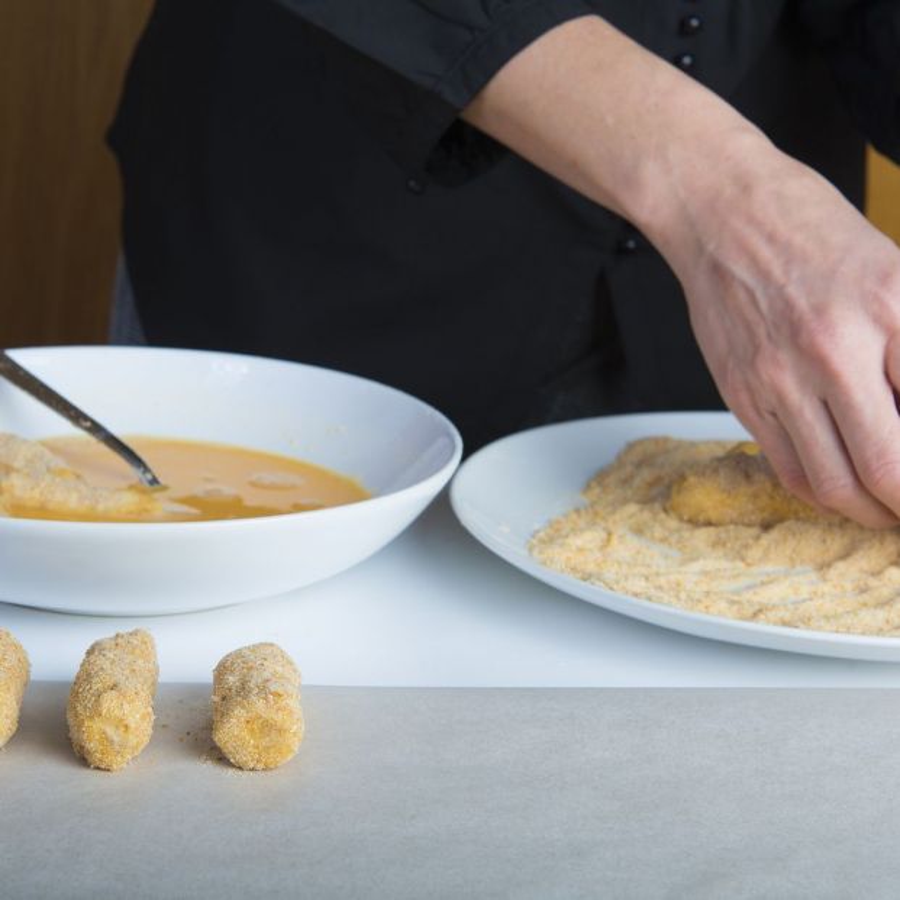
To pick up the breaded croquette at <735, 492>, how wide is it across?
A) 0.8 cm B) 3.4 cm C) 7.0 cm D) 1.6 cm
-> B)
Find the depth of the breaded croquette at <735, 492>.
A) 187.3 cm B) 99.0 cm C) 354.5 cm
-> B)
